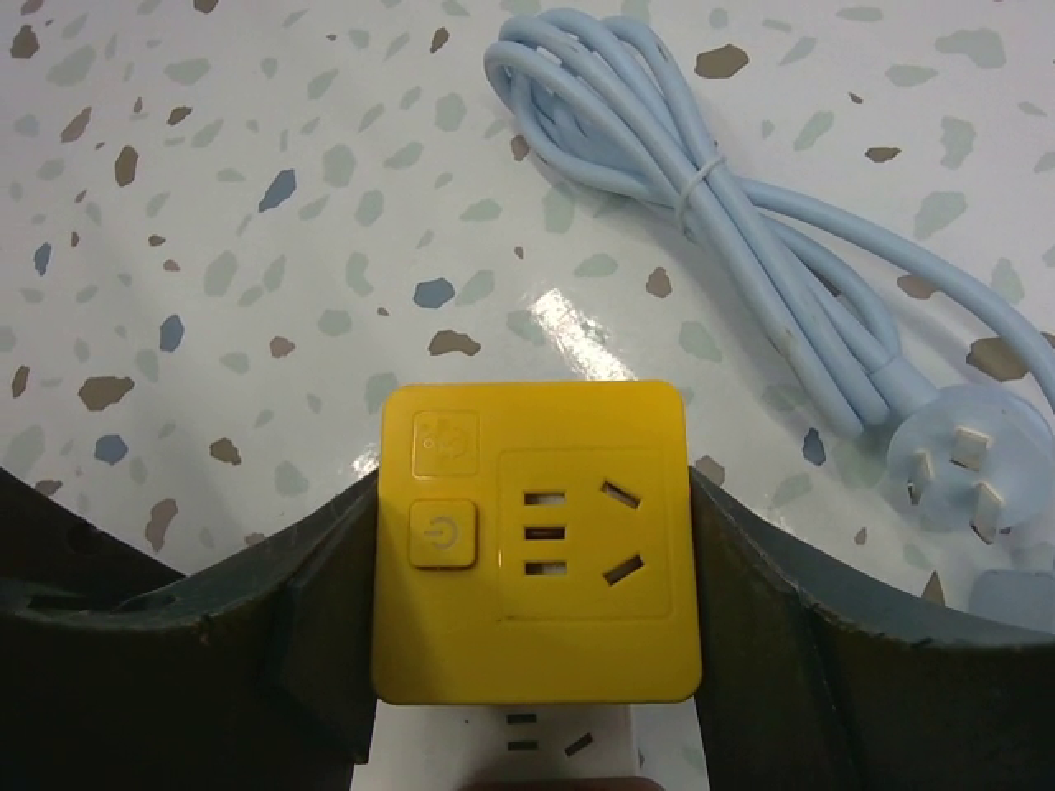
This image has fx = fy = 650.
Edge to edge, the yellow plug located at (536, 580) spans 56 millimeters.
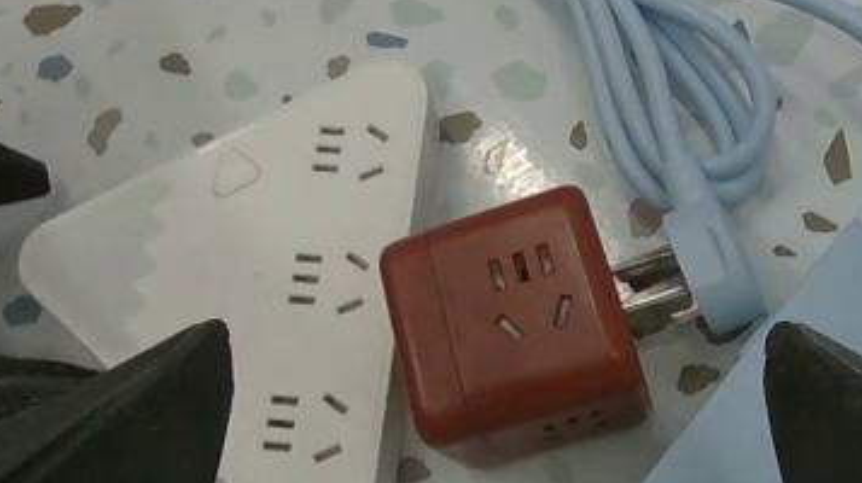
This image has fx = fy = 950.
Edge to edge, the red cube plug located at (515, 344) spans 56 millimeters.
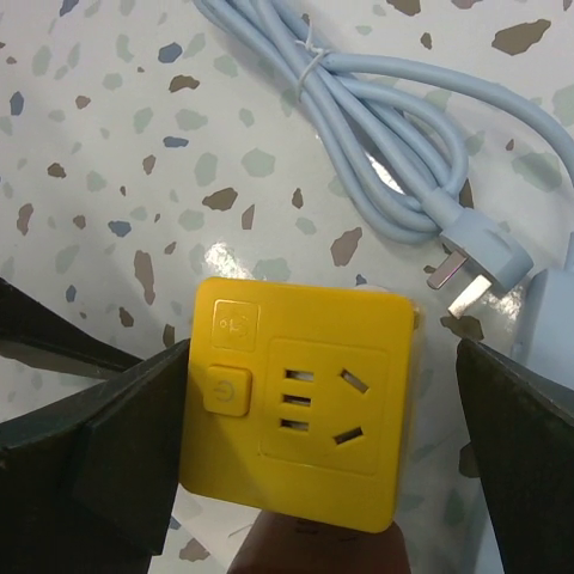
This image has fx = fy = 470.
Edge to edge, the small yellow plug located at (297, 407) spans 56 millimeters.
